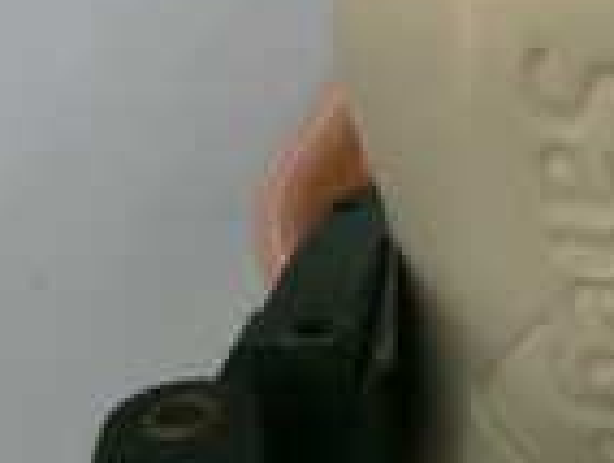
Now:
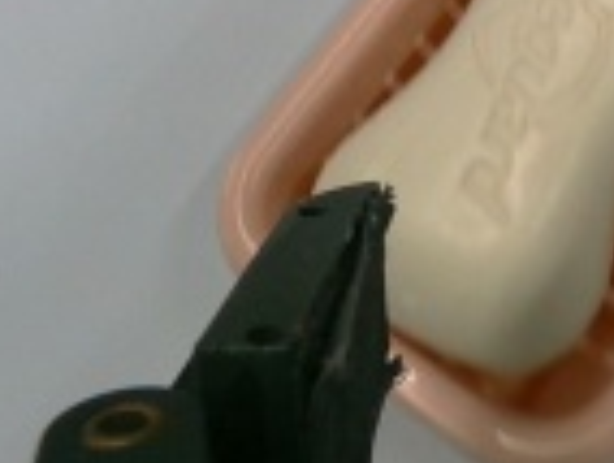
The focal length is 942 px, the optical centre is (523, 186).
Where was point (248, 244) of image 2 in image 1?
[288, 257]
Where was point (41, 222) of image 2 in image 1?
[77, 227]
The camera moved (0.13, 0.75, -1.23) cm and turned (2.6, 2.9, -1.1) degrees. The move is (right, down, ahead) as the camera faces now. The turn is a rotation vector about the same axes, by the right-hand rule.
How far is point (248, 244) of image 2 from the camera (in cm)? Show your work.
Match in image 1: (288, 257)
Lens distortion: small
Corrected for the turn = (288, 257) rotated by (-2.6, -2.9, 1.1) degrees = (234, 296)
Parallax in y = 296 - 244 = 52 px
Pixels from centre = 296 - 186 = 110 px
Depth = (focal length * move down - pixels from centre * move ahead) / parallax = (942 * 0.75 - 110 * (-1.23)) / 52 = (706.5 - (-135.3)) / 52 = 841.8 / 52 = 16.2 cm
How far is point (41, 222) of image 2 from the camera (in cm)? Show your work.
Match in image 1: (77, 227)
Lens distortion: small
Corrected for the turn = (77, 227) rotated by (-2.6, -2.9, 1.1) degrees = (15, 262)
Parallax in y = 262 - 222 = 40 px
Pixels from centre = 262 - 186 = 76 px
Depth = (focal length * move down - pixels from centre * move ahead) / parallax = (942 * 0.75 - 76 * (-1.23)) / 40 = (706.5 - (-93.48)) / 40 = 799.98 / 40 = 20.0 cm
